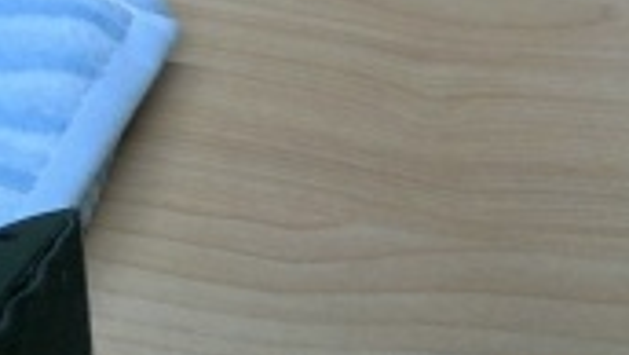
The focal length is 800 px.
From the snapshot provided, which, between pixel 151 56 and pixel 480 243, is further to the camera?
pixel 151 56

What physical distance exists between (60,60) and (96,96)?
0.017 meters

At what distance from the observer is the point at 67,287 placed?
0.091m

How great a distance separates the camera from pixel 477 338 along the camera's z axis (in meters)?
0.171

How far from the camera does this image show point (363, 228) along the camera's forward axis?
19.2 centimetres

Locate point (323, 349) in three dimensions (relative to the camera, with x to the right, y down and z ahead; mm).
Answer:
(2, 37, 171)

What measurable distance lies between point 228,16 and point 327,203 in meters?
0.081

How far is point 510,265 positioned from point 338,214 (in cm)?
4.2

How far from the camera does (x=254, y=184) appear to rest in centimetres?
20.2

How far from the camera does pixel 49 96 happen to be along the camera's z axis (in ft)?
0.656

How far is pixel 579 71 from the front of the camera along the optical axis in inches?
8.82

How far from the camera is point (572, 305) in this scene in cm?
17.5

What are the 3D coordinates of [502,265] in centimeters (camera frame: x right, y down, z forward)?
(4.3, 2.0, 18.3)

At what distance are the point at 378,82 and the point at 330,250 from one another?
5.9 centimetres

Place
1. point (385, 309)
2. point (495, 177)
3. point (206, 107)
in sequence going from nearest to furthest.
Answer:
1. point (385, 309)
2. point (495, 177)
3. point (206, 107)

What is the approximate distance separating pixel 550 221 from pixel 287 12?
0.106 meters

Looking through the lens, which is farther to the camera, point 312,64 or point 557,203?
point 312,64

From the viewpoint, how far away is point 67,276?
0.091 meters

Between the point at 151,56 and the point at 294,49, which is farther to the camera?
the point at 294,49

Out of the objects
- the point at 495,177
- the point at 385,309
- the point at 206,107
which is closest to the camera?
the point at 385,309

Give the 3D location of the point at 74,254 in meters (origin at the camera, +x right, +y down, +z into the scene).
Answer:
(-0.028, 0.009, 0.093)

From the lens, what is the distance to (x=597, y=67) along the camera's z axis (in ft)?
0.738
